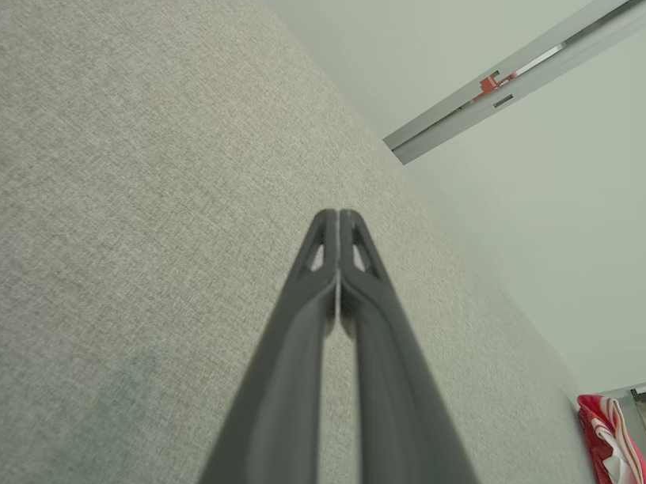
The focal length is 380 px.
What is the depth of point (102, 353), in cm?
14.0
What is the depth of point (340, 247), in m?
0.088
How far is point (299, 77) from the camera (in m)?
0.354
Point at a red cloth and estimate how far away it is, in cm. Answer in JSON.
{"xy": [609, 453], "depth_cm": 46.7}
